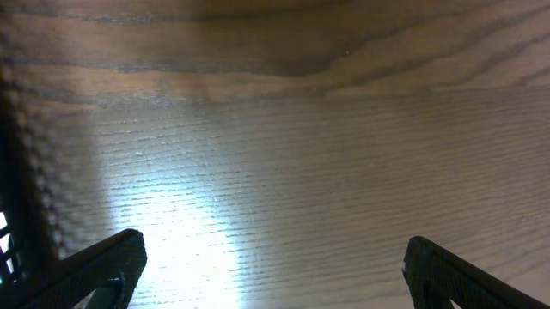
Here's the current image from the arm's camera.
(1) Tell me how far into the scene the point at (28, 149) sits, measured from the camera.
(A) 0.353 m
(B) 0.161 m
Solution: B
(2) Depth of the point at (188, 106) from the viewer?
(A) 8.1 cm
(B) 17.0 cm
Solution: B
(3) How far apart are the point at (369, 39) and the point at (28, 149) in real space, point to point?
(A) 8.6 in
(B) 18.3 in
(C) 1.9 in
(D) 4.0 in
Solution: A
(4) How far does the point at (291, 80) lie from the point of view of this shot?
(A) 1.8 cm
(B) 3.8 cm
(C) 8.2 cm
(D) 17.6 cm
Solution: D
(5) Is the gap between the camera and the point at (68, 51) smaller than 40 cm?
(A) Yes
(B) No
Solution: A
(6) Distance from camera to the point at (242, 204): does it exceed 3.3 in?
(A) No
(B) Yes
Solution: B
